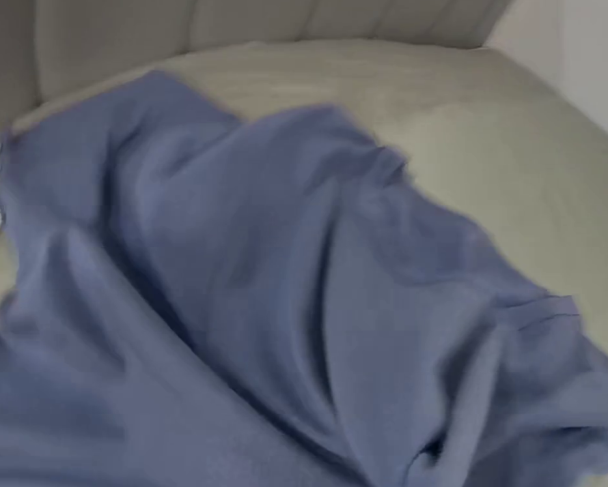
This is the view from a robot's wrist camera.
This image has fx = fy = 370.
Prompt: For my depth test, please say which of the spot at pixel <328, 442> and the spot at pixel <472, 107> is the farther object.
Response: the spot at pixel <472, 107>

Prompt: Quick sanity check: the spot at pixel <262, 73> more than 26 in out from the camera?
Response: no

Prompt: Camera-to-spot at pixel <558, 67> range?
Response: roughly 29.1 in

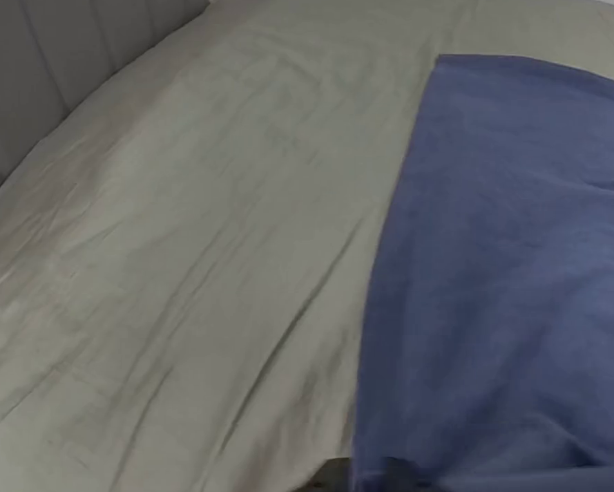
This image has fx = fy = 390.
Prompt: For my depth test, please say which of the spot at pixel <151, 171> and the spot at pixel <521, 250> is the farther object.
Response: the spot at pixel <151, 171>

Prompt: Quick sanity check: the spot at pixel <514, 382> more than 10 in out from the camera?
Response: no

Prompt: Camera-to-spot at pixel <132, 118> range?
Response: roughly 18.1 in

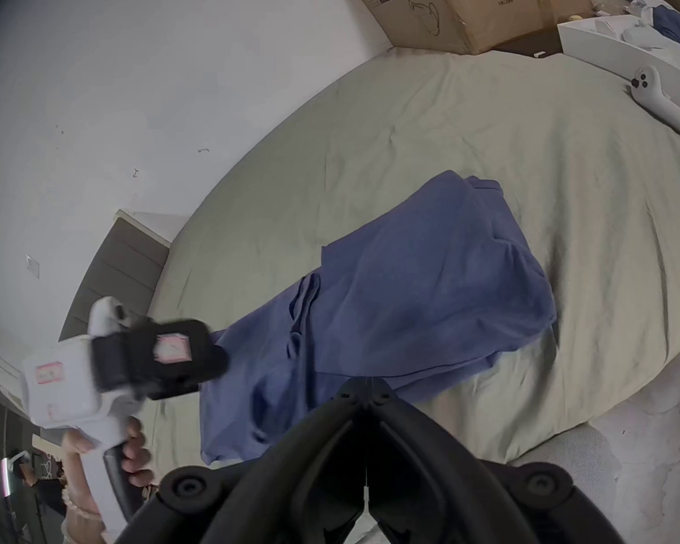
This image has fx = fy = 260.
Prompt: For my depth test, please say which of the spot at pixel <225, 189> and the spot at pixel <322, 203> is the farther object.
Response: the spot at pixel <225, 189>

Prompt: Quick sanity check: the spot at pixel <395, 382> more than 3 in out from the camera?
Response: yes

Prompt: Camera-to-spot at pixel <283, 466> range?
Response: roughly 2.0 in

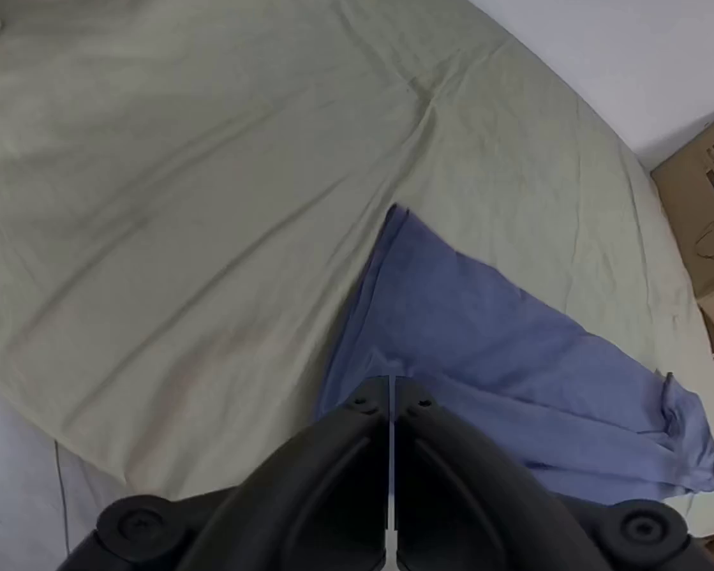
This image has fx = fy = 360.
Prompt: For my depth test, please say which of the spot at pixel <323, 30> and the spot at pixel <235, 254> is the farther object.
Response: the spot at pixel <323, 30>

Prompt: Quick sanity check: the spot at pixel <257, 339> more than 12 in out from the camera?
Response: no

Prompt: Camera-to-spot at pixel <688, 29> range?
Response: roughly 22.2 in

